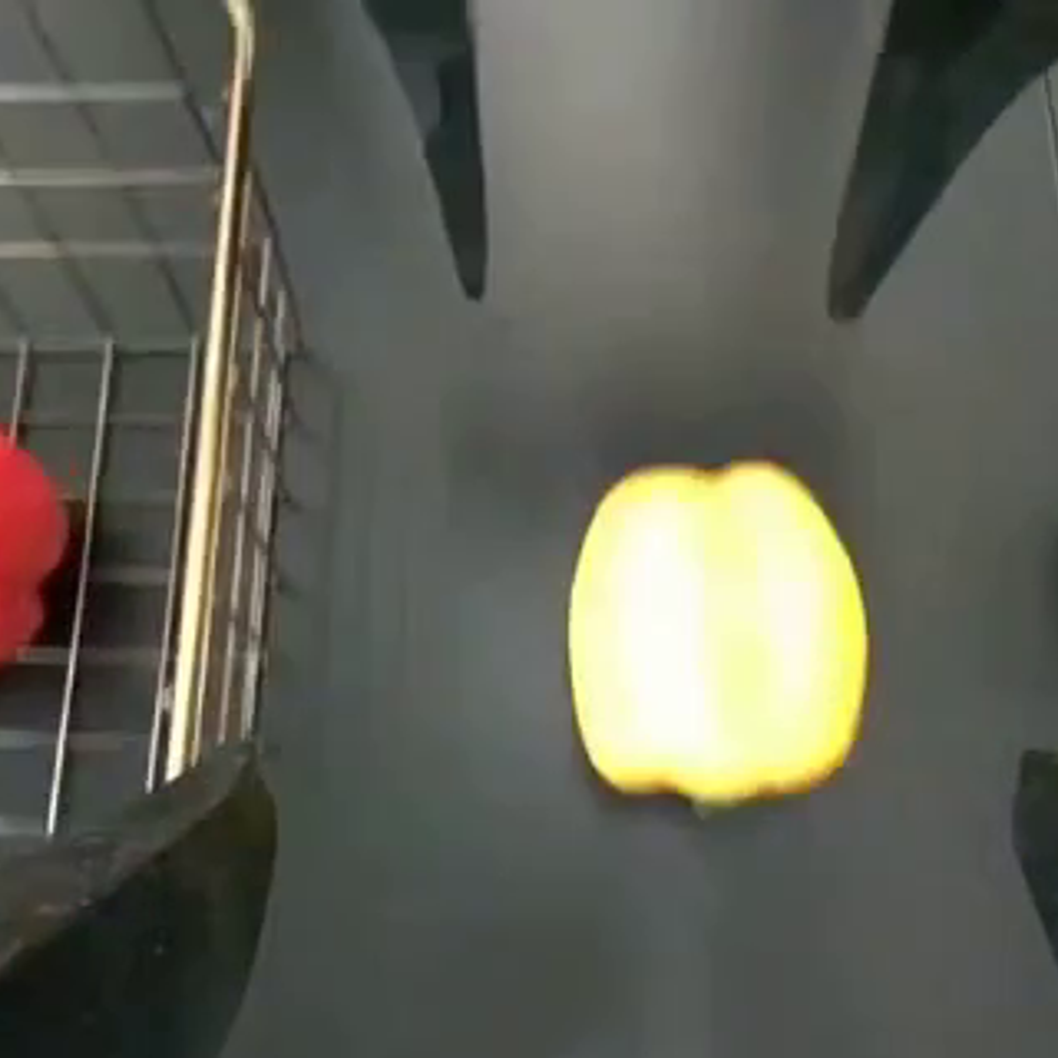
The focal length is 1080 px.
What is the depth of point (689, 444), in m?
0.336
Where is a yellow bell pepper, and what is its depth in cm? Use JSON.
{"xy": [719, 623], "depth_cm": 25.3}
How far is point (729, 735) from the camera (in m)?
0.252
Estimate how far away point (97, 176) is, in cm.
36.0
